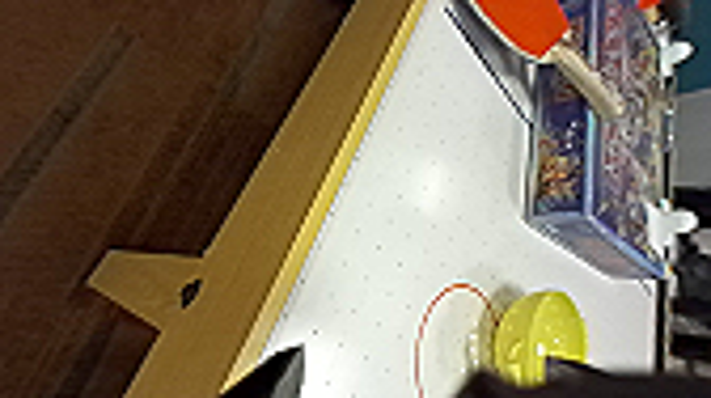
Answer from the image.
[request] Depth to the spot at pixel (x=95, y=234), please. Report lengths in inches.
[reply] I'd say 32.8 in.
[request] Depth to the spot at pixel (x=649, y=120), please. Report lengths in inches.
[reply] I'd say 23.3 in.
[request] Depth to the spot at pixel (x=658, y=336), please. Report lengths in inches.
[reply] I'd say 28.1 in.
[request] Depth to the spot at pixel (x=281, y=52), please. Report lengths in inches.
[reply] I'd say 46.6 in.
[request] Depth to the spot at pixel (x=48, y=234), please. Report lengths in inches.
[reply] I'd say 30.9 in.
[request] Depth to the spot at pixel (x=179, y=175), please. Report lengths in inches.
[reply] I'd say 37.7 in.
